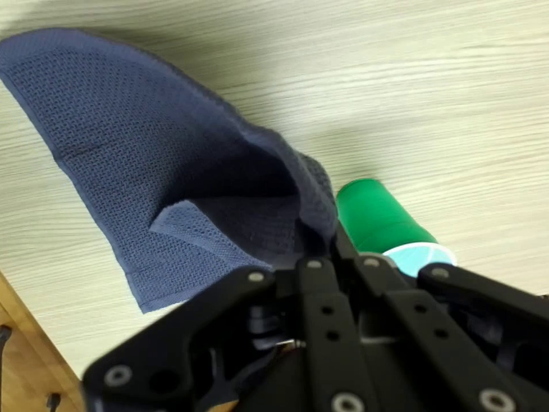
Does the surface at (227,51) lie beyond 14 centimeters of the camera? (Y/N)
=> Y
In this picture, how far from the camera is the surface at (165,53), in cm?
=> I'd say 33.3 centimeters.
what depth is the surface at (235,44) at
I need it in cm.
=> Around 33.9 centimeters.
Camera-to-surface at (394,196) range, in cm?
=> Approximately 47.9 centimeters.
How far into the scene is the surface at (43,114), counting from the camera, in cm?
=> I'd say 30.8 centimeters.
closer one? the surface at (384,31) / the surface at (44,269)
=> That would be the surface at (384,31).
